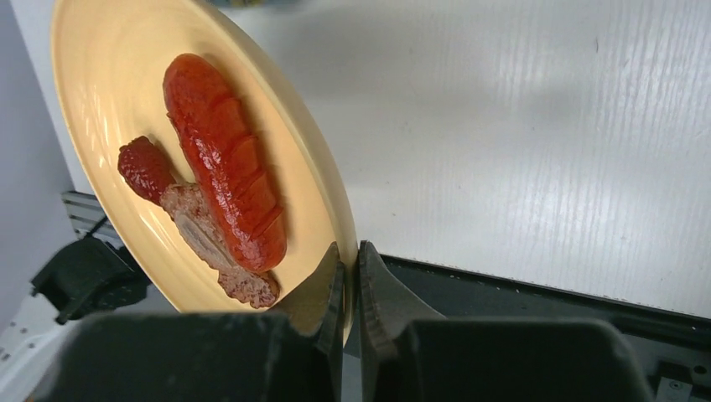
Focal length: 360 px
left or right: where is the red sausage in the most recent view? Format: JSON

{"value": "left"}

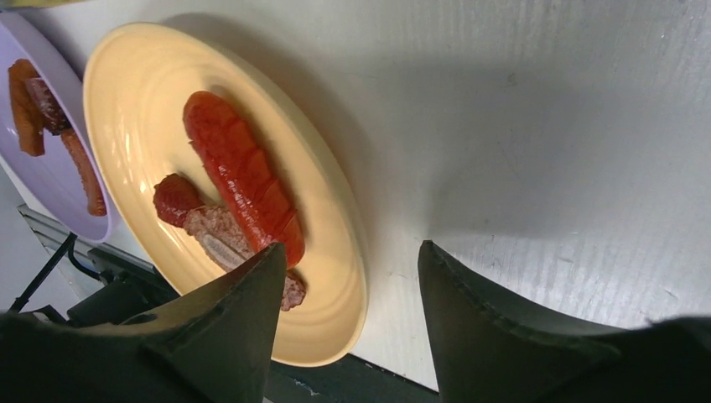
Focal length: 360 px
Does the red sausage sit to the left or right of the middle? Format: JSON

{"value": "left"}

